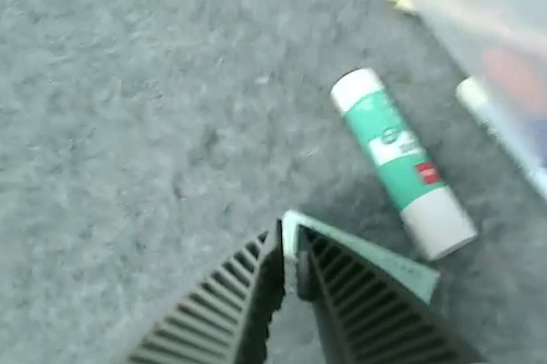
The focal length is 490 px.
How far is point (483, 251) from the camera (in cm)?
18.8
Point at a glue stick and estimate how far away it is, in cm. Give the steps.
Position in the image: (403, 165)
Opposite edges: (342, 76), (455, 249)
Apparent span = sqrt((455 - 342)^2 + (249 - 76)^2) = 207 px
True span ≈ 8.1 cm
Distance = focal length * true span / apparent span = 490 * 8.1 / 207 = 19.2 cm
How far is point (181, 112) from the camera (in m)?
0.22
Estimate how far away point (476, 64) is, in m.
0.22
